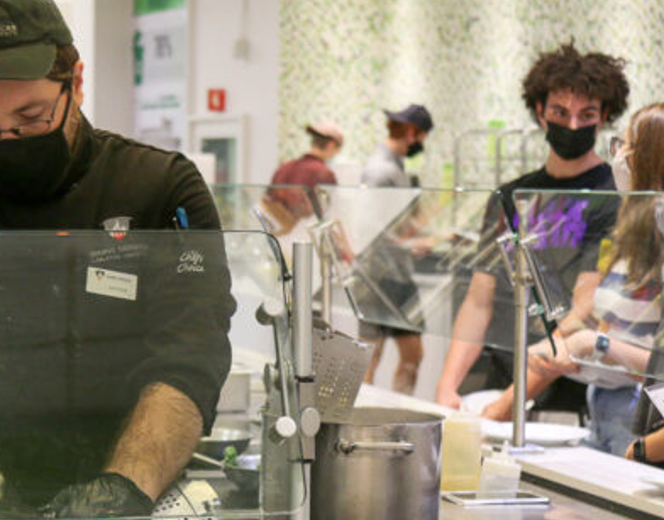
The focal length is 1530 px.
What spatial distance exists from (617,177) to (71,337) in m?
3.17

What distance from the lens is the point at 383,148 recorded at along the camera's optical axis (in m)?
8.21

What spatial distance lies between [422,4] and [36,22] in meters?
8.45

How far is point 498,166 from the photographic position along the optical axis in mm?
8799

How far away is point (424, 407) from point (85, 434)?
73.9 inches

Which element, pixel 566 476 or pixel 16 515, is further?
pixel 566 476

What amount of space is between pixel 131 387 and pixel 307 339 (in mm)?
256

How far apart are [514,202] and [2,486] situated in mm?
1738

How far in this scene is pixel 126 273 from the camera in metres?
1.77

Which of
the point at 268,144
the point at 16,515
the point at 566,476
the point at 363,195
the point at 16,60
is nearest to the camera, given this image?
the point at 16,515

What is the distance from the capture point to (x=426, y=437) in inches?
90.4

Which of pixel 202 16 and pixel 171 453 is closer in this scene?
pixel 171 453

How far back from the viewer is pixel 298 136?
10.8 m

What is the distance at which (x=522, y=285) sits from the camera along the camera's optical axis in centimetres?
316

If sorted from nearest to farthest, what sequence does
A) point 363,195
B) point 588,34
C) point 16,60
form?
point 16,60, point 363,195, point 588,34

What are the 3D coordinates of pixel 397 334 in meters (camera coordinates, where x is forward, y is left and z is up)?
(6.66, -0.28, -0.32)

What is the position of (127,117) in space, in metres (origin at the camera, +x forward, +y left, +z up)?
(13.22, 1.78, 1.24)

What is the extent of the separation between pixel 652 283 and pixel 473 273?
35.5 inches

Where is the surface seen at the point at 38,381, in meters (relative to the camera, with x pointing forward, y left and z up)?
(1.71, 0.33, -0.14)

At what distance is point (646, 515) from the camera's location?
8.92 feet

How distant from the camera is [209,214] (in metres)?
2.35

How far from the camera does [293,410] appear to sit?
185 centimetres

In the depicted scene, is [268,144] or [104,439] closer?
[104,439]
